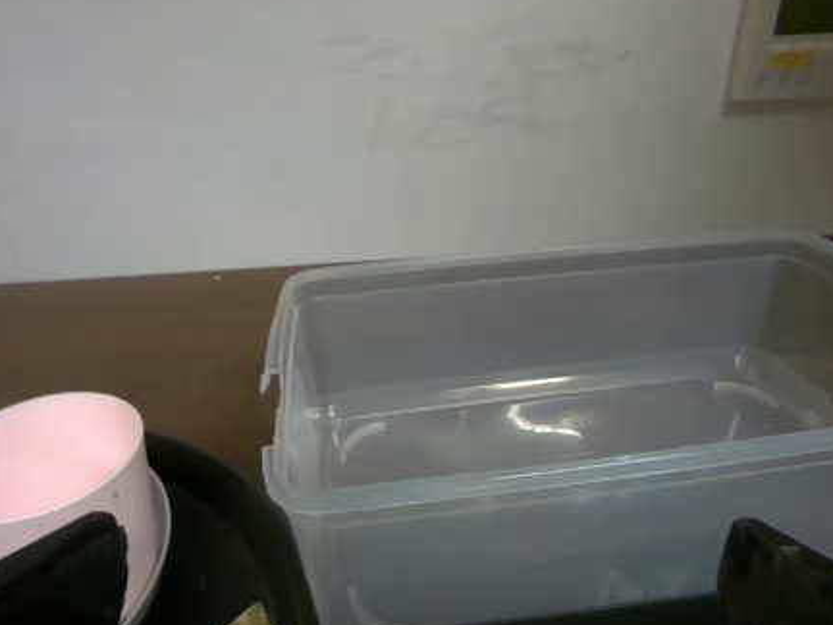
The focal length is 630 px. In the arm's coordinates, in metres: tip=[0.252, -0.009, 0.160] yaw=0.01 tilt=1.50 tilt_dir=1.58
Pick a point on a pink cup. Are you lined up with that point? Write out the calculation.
Pink cup: at (45, 463)
Spot straight below the gripper: below the picture
Error right in the picture ≈ -0.165 m
Error up in the picture ≈ 0.137 m
Picture right, in the arm's axes = (cos(yaw), sin(yaw)) = (cos(0.01), sin(0.01)) = (1.000, 0.010)
Picture up, in the arm's axes = (-sin(yaw), cos(yaw)) = (-0.010, 1.000)
Move = error right × picture right + error up × picture up = -0.165 × (1.000, 0.010) + 0.137 × (-0.010, 1.000) = (-0.166, 0.135) m
Goal = tip + move = (0.252, -0.009) + (-0.166, 0.135) = (0.086, 0.126) m
Length of the move = √((-0.166)² + 0.135²) = 0.214 m
Lined up (within 0.02 m)? 0.214 ≥ 0.02, so no
